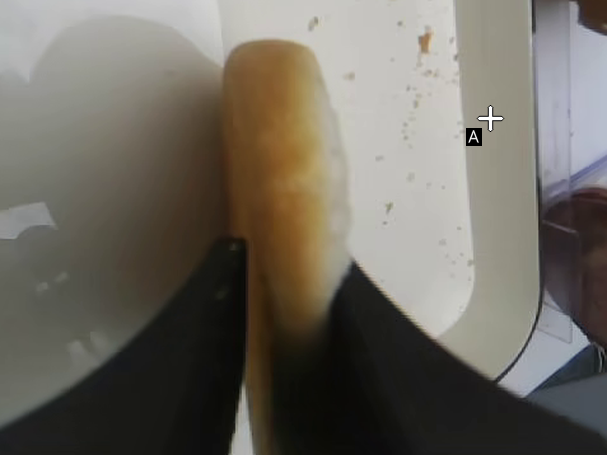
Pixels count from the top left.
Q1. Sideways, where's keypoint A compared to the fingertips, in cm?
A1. right 7.6 cm

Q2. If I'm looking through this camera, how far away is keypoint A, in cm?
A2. approximately 22.1 cm

